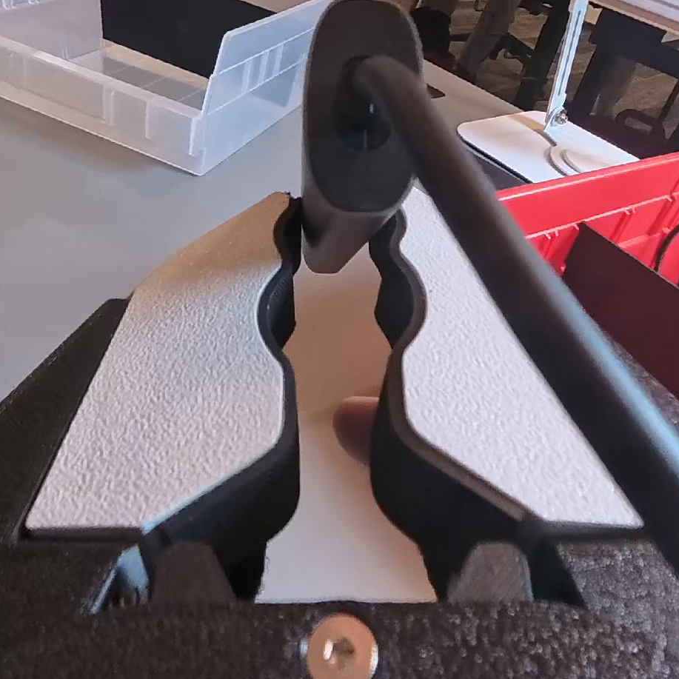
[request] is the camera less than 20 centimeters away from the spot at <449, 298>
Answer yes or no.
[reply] yes
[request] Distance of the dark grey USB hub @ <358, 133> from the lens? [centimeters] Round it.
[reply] 8 centimeters
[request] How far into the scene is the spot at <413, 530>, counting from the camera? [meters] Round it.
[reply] 0.08 meters
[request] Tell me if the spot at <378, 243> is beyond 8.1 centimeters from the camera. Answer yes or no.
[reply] yes
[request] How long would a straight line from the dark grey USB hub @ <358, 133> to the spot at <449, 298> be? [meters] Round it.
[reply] 0.03 meters
